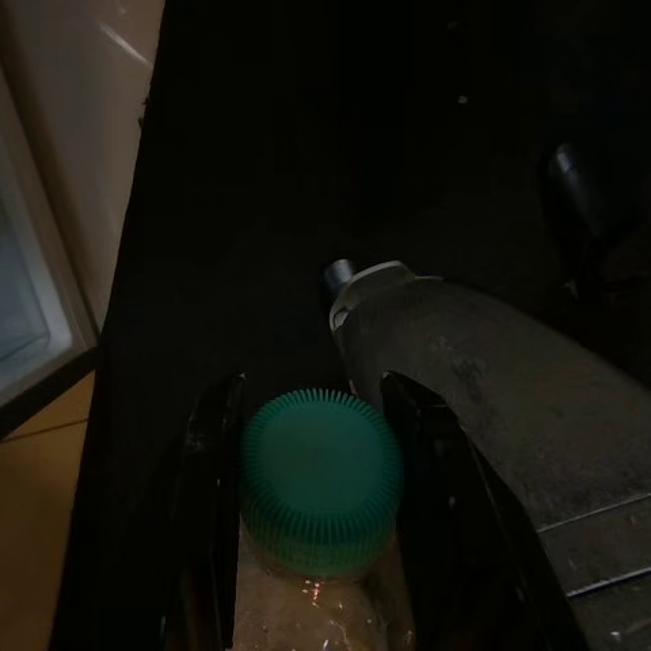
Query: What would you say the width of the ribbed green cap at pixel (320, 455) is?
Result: 1 inch
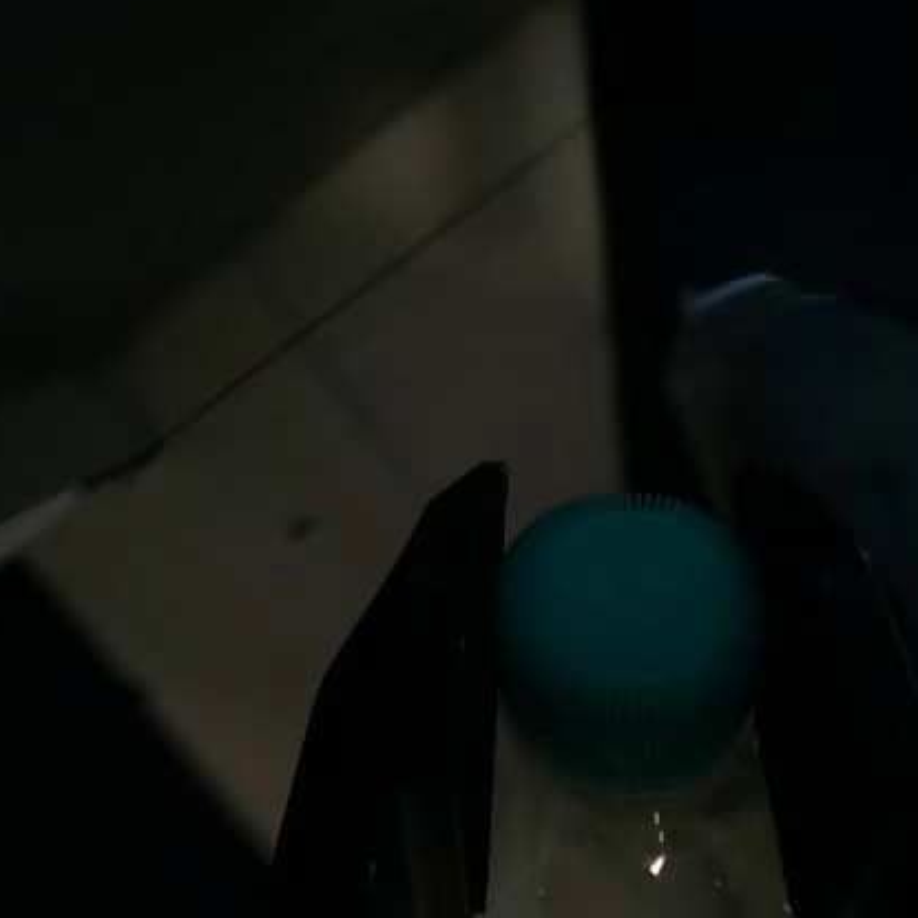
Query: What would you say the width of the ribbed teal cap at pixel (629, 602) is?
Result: 1 inch
